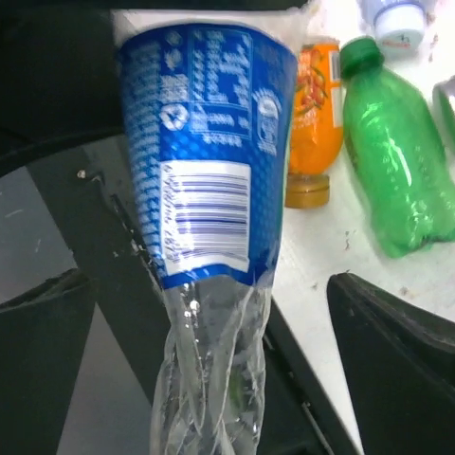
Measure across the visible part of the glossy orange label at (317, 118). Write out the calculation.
Actual size ≈ 8.7 cm
Edges: (314, 173), (323, 43)
Size in pixels = √((323 - 314)² + (173 - 43)²) = 130 px
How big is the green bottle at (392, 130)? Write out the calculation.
Actual size ≈ 15.5 cm
Edges: (362, 38), (429, 243)
Size in pixels = √((429 - 362)² + (243 - 38)²) = 216 px
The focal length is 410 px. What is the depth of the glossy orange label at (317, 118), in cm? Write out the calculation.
Distance = focal length · actual size / size in pixels = 410 · 8.7 / 130 = 27.4 cm
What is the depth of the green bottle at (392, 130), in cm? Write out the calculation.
Distance = focal length · actual size / size in pixels = 410 · 15.5 / 216 = 29.4 cm
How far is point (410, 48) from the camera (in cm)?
29.7
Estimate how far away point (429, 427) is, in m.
0.08
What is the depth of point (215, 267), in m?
0.10
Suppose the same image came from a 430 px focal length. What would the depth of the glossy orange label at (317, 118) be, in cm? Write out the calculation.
Distance = focal length · actual size / size in pixels = 430 · 8.7 / 130 = 28.8 cm
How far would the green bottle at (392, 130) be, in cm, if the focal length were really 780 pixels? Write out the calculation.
Distance = focal length · actual size / size in pixels = 780 · 15.5 / 216 = 56.0 cm
